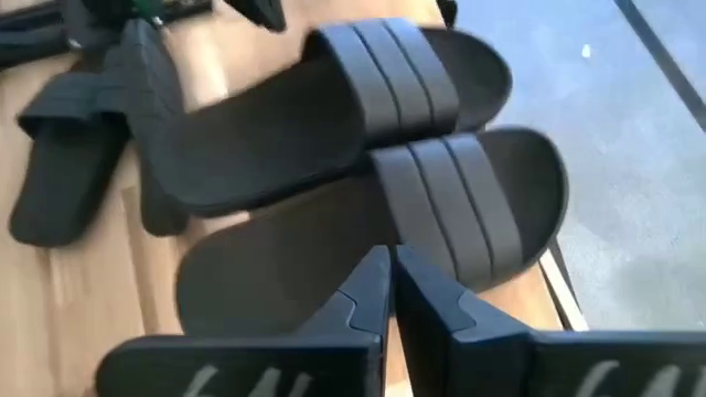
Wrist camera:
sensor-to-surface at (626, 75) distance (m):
1.450
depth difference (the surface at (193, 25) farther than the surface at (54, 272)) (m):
0.095
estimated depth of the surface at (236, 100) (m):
0.260
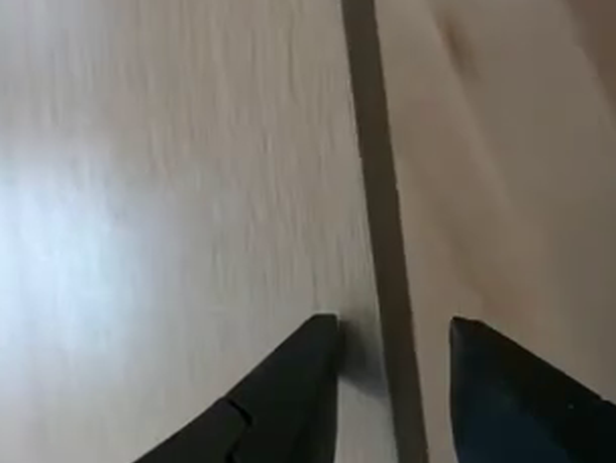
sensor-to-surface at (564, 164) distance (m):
0.218
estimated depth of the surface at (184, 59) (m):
0.124
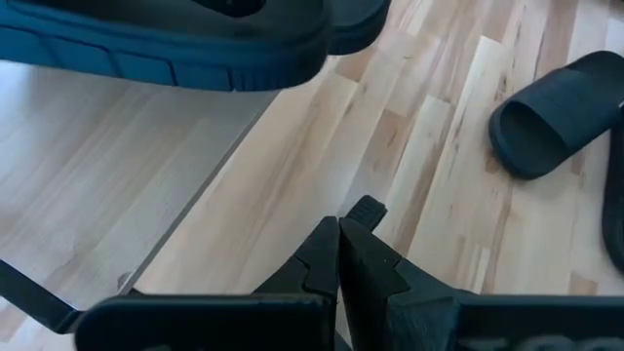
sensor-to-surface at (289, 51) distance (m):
0.137
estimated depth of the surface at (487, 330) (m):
0.036
